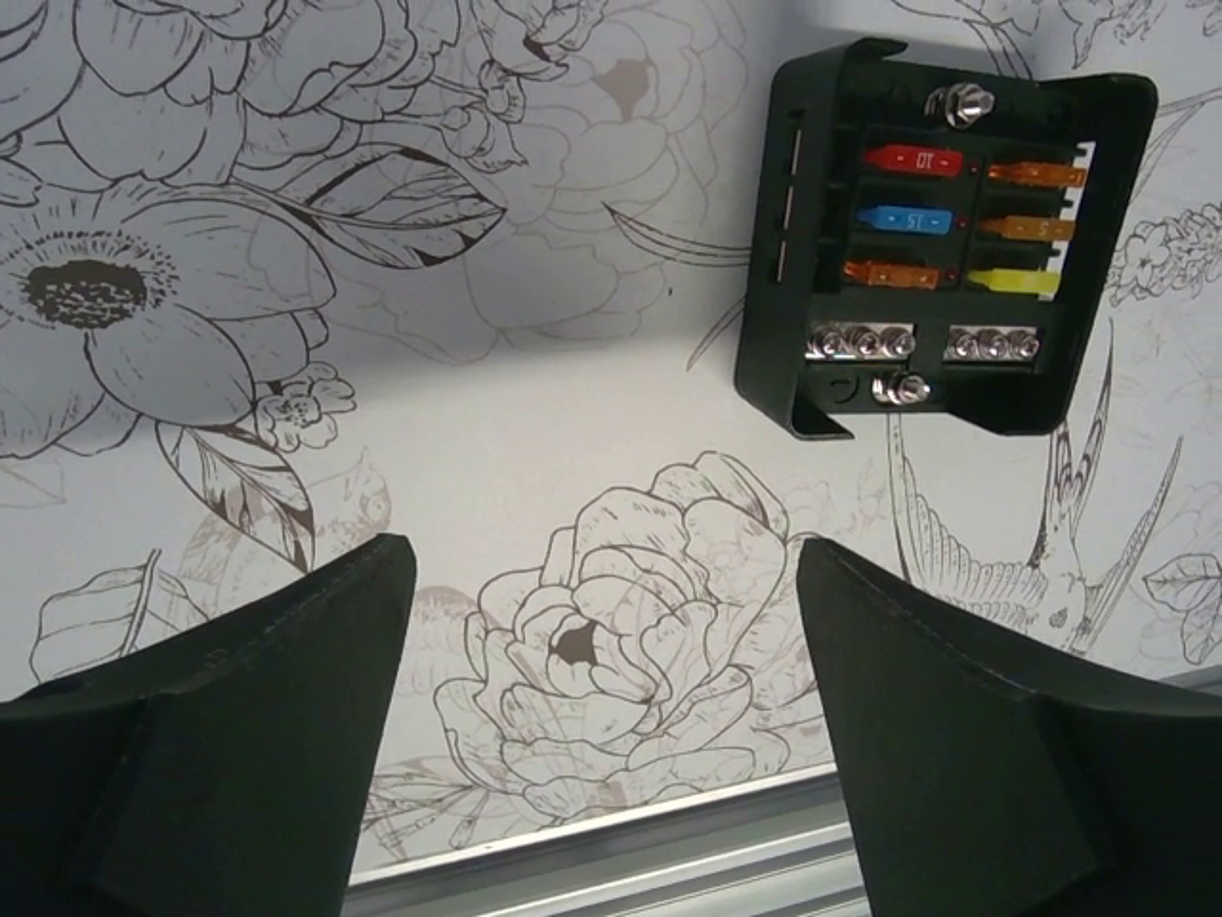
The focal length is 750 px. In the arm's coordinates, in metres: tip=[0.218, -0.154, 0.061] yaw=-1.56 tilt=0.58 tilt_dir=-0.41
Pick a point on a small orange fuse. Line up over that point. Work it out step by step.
Small orange fuse: at (867, 272)
Spot straight below the gripper: (533, 455)
Error right in the picture: about 0.076 m
Error up in the picture: about 0.049 m
Picture right, in the arm's axes = (cos(yaw), sin(yaw)) = (cos(-1.56), sin(-1.56)) = (0.011, -1.000)
Picture up, in the arm's axes = (-sin(yaw), cos(yaw)) = (1.000, 0.011)
Move = error right * picture right + error up * picture up = 0.076 * (0.011, -1.000) + 0.049 * (1.000, 0.011) = (0.050, -0.075) m
Goal = tip + move = (0.218, -0.154) + (0.050, -0.075) = (0.268, -0.229) m
Distance to move = sqrt(0.050^2 + (-0.075)^2) = 0.090 m
Lined up to begin with (within 0.02 m)? 0.090 >= 0.02, so no
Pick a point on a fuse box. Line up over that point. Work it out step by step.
Fuse box: at (940, 211)
Spot straight below the gripper: (533, 455)
Error right in the picture: about 0.091 m
Error up in the picture: about 0.063 m
Picture right, in the arm's axes = (cos(yaw), sin(yaw)) = (cos(-1.56), sin(-1.56)) = (0.011, -1.000)
Picture up, in the arm's axes = (-sin(yaw), cos(yaw)) = (1.000, 0.011)
Move = error right * picture right + error up * picture up = 0.091 * (0.011, -1.000) + 0.063 * (1.000, 0.011) = (0.064, -0.090) m
Goal = tip + move = (0.218, -0.154) + (0.064, -0.090) = (0.282, -0.244) m
Distance to move = sqrt(0.064^2 + (-0.090)^2) = 0.110 m
Lined up to begin with (within 0.02 m)? 0.110 >= 0.02, so no
